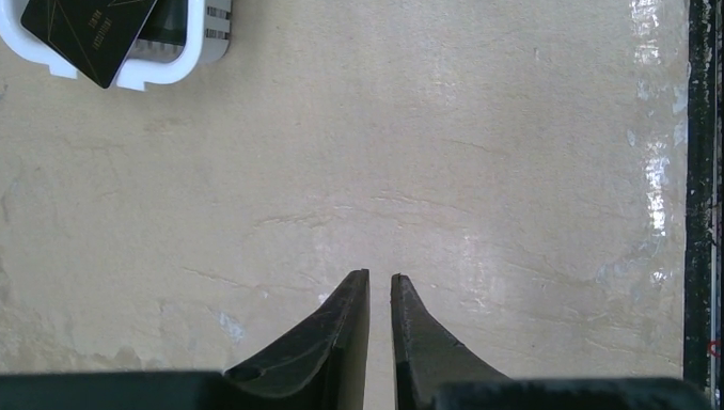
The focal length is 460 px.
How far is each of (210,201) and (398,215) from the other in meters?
0.107

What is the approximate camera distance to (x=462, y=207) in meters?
0.226

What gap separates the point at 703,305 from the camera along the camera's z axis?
205 millimetres

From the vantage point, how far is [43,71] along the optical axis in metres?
0.275

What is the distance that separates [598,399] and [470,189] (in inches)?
7.77

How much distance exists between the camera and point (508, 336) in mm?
236

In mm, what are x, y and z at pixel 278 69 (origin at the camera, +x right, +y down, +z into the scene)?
(-42, -68, 236)

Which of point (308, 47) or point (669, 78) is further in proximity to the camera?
point (308, 47)

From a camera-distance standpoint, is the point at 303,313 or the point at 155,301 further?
the point at 155,301

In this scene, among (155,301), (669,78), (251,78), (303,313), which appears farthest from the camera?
(155,301)

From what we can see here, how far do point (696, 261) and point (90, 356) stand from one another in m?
0.366

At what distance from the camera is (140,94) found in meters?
0.261

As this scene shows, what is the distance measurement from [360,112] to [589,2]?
115 mm

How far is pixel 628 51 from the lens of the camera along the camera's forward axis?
0.190 metres

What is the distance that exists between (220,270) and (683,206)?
0.246 meters

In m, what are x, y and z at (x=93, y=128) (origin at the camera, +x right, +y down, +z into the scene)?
(-0.152, -0.043, 0.275)

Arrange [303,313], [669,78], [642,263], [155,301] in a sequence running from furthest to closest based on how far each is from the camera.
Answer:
[155,301] → [303,313] → [642,263] → [669,78]

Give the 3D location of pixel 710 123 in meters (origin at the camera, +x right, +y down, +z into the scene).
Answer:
(0.153, -0.036, 0.187)

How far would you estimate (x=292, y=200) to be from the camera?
0.251 metres

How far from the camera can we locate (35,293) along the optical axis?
31.8cm

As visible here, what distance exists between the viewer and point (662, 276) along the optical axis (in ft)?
0.681

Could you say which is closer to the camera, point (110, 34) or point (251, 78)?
point (110, 34)

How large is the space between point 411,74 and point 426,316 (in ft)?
0.476
